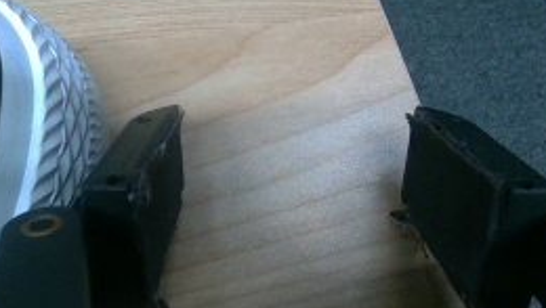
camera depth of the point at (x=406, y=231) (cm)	10.8
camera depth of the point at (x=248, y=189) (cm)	11.1
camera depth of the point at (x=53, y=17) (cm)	13.2
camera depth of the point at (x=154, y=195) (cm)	7.3
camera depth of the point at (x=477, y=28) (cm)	95.4
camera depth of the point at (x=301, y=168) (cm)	11.4
